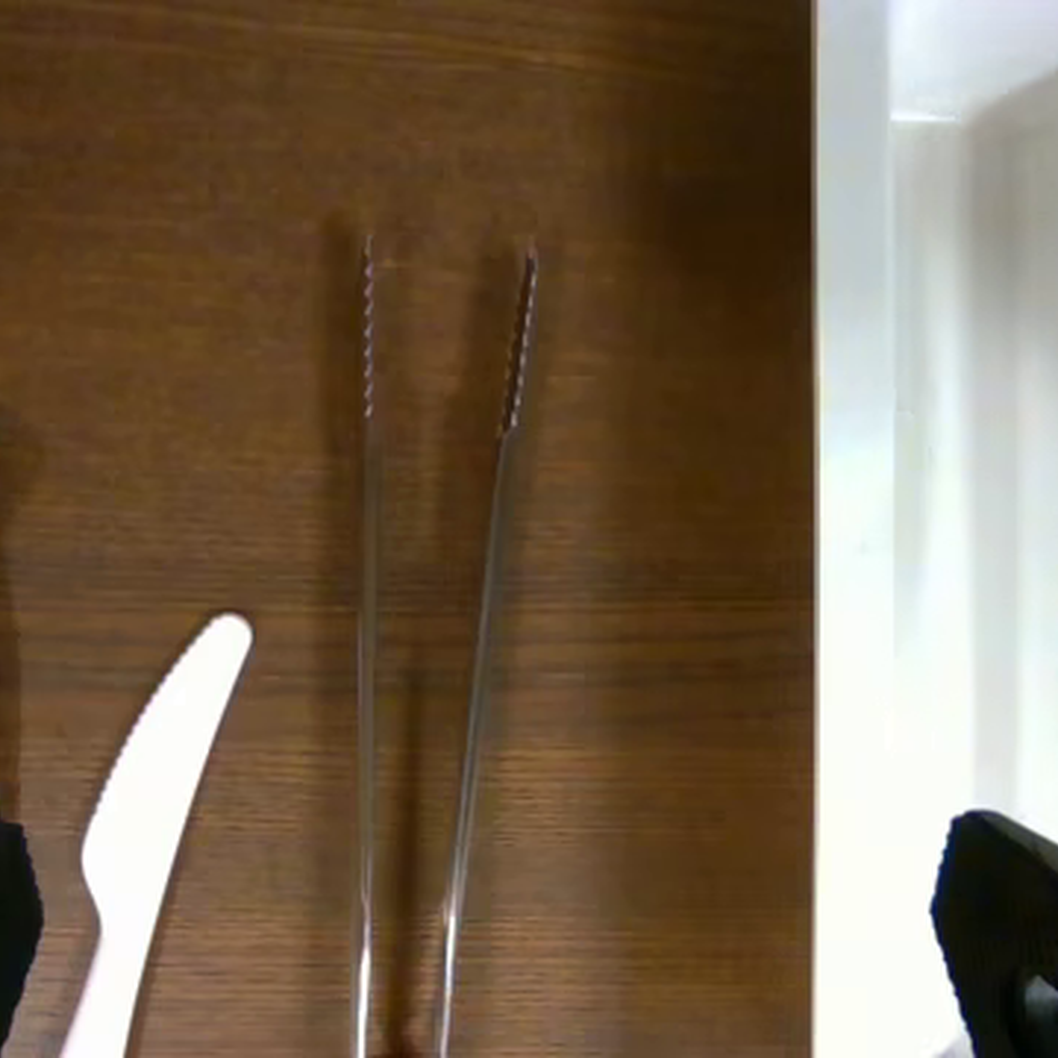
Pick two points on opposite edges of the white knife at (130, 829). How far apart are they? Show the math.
Actual size ≈ 2.3 cm
Edge pixels: (92, 818), (179, 845)
Apparent size = √((179 − 92)² + (845 − 818)²) = 91 px
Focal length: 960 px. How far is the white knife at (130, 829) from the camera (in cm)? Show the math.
Distance = focal length × actual size ÷ apparent size = 960 × 2.3 ÷ 91 = 24.3 cm
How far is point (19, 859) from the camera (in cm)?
9.4
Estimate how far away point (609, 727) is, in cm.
24.9
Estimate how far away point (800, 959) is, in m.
0.253
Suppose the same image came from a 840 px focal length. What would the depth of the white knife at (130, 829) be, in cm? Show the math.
Distance = focal length × actual size ÷ apparent size = 840 × 2.3 ÷ 91 = 21.2 cm
